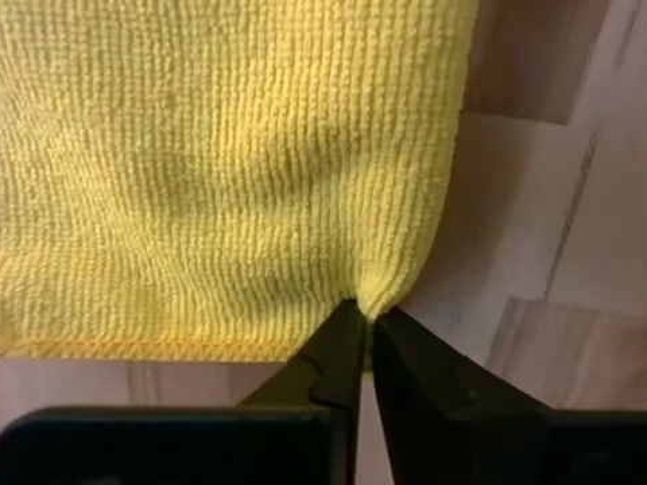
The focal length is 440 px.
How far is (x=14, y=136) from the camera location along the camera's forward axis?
3.89 inches

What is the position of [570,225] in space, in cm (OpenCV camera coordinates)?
(5.9, -0.4, 10.2)

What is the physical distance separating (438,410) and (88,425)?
42mm

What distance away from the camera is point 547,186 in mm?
99

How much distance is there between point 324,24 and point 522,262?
72mm

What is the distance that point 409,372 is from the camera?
0.231 ft

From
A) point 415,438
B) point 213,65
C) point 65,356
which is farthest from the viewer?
point 65,356

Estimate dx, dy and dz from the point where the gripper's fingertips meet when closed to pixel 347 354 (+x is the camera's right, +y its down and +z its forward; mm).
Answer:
(-9, -1, -34)

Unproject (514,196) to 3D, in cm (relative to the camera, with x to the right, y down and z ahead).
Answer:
(4.5, -1.1, 10.1)

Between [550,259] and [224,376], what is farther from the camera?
[224,376]

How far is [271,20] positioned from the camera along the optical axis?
0.277 feet

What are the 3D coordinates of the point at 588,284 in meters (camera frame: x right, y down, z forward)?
(0.067, 0.011, 0.108)

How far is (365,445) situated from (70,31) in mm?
138

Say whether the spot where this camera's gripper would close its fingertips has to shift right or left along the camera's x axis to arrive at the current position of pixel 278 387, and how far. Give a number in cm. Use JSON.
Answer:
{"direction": "left", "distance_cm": 1.9}

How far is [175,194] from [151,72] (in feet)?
0.085

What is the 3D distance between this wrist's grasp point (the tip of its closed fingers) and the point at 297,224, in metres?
0.033

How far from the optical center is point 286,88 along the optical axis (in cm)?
8.7

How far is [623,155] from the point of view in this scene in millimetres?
93

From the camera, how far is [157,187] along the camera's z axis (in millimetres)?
98

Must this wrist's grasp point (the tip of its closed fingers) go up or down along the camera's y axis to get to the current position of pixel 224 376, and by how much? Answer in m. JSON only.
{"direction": "down", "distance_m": 0.020}

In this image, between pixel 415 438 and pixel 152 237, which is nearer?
pixel 415 438

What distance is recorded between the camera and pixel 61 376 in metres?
0.143

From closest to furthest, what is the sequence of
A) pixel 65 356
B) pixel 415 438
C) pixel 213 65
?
pixel 415 438 → pixel 213 65 → pixel 65 356

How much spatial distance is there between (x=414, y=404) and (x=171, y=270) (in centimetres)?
6.6

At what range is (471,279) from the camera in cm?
11.2

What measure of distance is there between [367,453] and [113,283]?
0.097 meters
